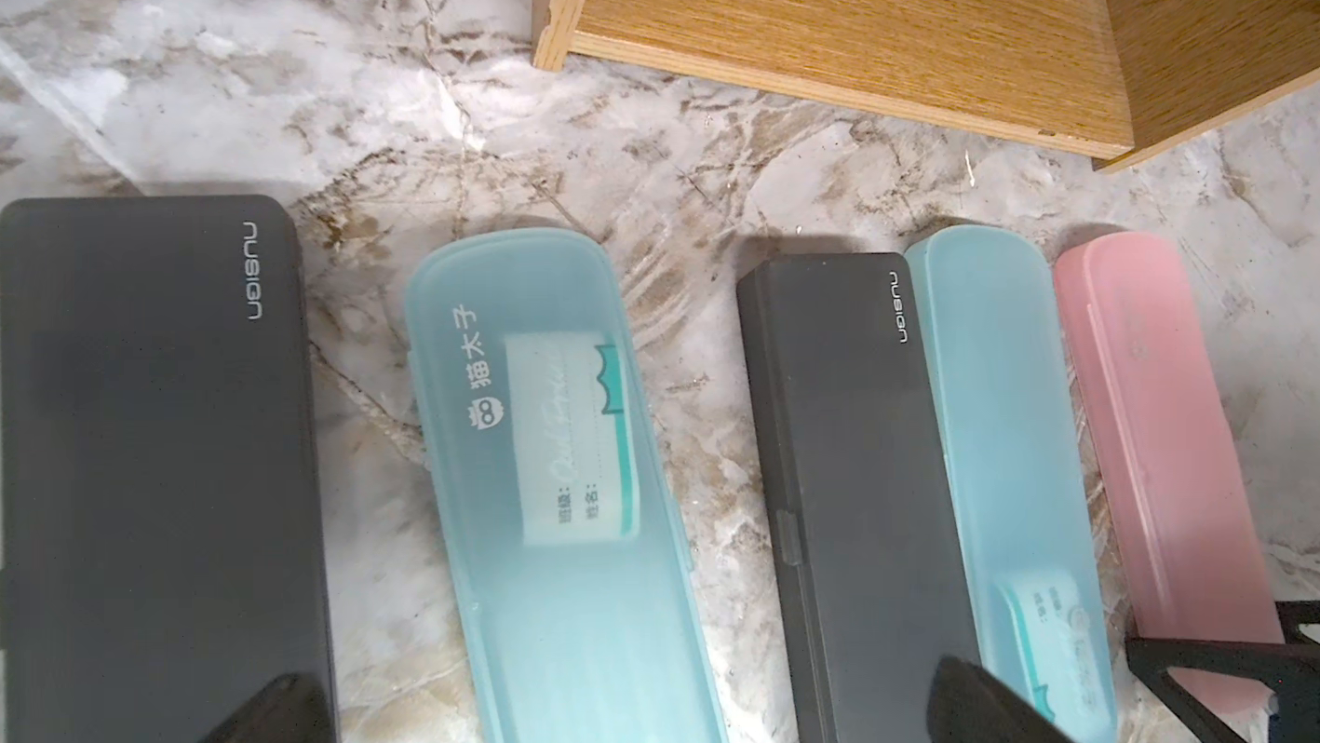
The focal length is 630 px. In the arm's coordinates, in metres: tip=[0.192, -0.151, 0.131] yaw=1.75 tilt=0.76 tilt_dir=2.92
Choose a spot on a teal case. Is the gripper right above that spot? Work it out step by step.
Teal case: pixel (562, 530)
Going straight down, the gripper lands at: (510, 596)
Error right in the picture: about 0.017 m
Error up in the picture: about 0.018 m
Picture right, in the arm's axes = (cos(yaw), sin(yaw)) = (cos(1.75), sin(1.75)) = (-0.178, 0.984)
Picture up, in the arm's axes = (-sin(yaw), cos(yaw)) = (-0.984, -0.178)
Move = error right * picture right + error up * picture up = 0.017 * (-0.178, 0.984) + 0.018 * (-0.984, -0.178) = (-0.021, 0.014) m
Target = tip + move = (0.192, -0.151) + (-0.021, 0.014) = (0.171, -0.137) m
Length of the move = sqrt((-0.021)^2 + 0.014^2) = 0.025 m
Lined up (within 0.02 m)? 0.025 >= 0.02, so no
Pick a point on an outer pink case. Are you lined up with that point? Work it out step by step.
Outer pink case: pixel (1158, 425)
Going straight down, the gripper lands at: (510, 596)
Error right in the picture: about 0.304 m
Error up in the picture: about 0.057 m
Picture right, in the arm's axes = (cos(yaw), sin(yaw)) = (cos(1.75), sin(1.75)) = (-0.178, 0.984)
Picture up, in the arm's axes = (-sin(yaw), cos(yaw)) = (-0.984, -0.178)
Move = error right * picture right + error up * picture up = 0.304 * (-0.178, 0.984) + 0.057 * (-0.984, -0.178) = (-0.110, 0.289) m
Target = tip + move = (0.192, -0.151) + (-0.110, 0.289) = (0.082, 0.138) m
Length of the move = sqrt((-0.110)^2 + 0.289^2) = 0.309 m
Lined up (within 0.02 m)? 0.309 >= 0.02, so no
